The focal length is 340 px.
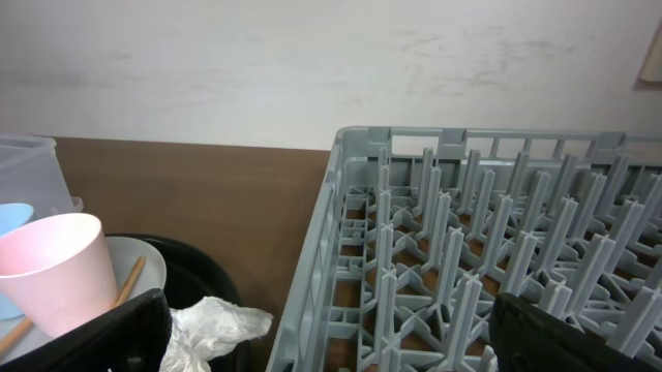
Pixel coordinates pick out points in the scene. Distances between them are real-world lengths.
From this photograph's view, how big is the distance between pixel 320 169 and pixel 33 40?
63.0cm

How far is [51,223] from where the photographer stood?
28.8 centimetres

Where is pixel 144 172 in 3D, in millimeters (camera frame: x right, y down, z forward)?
(-322, -22, 586)

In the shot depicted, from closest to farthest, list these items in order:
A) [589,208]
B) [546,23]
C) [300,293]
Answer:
[300,293]
[589,208]
[546,23]

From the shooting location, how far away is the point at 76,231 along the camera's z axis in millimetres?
288

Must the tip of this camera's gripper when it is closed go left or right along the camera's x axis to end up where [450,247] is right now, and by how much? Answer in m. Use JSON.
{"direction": "right", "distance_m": 0.102}

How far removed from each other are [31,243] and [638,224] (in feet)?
1.997

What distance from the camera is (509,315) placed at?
85 mm

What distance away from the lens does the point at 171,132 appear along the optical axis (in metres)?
0.696

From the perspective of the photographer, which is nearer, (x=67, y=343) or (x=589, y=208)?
(x=67, y=343)

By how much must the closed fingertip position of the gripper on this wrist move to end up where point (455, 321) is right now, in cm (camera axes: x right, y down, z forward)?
(8.8, 6.0, 13.6)

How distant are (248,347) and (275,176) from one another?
33.0 cm

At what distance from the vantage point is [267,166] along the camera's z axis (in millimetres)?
590

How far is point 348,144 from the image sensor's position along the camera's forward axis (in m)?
0.450

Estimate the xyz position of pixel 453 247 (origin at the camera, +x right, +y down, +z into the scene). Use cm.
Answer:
(10.5, 5.3, 28.0)

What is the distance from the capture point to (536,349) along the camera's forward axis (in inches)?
2.92

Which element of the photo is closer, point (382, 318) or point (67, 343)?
point (67, 343)

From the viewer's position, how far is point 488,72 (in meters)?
0.537

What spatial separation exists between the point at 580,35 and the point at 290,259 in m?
0.535

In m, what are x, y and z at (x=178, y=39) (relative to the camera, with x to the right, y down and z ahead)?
(-0.270, -0.262, 0.602)

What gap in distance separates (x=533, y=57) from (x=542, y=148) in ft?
0.498

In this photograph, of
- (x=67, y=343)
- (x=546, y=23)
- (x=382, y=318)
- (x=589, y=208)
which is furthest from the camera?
(x=546, y=23)

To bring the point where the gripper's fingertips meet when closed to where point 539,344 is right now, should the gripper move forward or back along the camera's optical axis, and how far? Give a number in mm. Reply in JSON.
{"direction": "back", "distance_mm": 22}

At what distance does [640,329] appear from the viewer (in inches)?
8.57

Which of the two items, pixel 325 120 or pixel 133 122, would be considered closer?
pixel 325 120

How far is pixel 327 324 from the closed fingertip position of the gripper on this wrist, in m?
0.196

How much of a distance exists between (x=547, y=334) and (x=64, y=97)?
2.963ft
